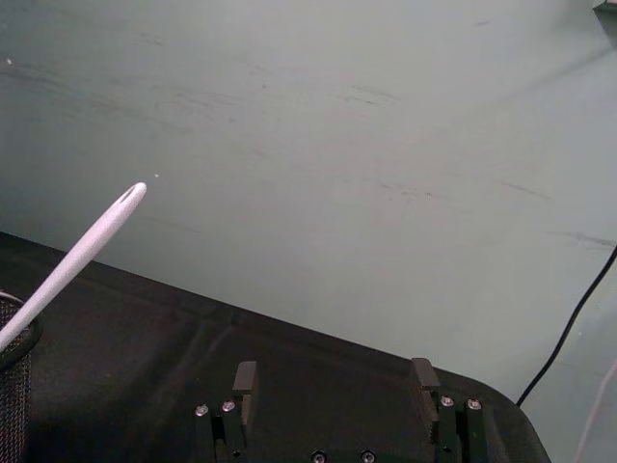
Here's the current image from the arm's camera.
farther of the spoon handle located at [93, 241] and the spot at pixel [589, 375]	The spot at pixel [589, 375].
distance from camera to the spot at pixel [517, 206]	26 inches.
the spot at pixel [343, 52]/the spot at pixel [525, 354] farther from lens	The spot at pixel [525, 354].
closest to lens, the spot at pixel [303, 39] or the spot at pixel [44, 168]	The spot at pixel [303, 39].
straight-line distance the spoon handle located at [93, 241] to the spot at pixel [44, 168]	30 inches.
